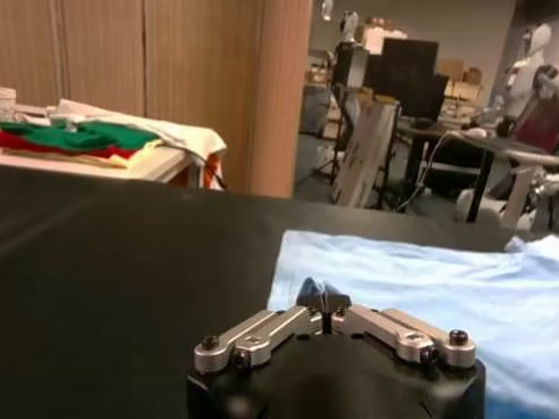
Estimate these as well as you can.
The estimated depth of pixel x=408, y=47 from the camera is 2.08 meters.
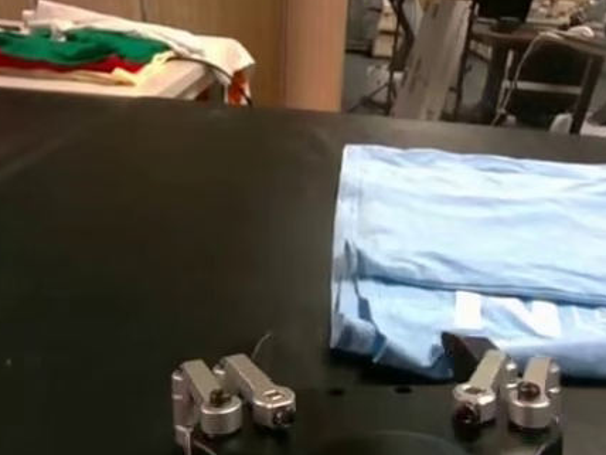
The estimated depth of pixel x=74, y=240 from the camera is 0.32 meters.
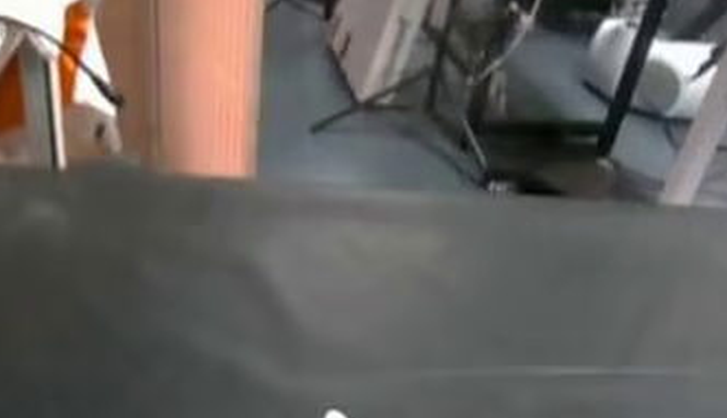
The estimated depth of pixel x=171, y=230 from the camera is 0.38 meters.
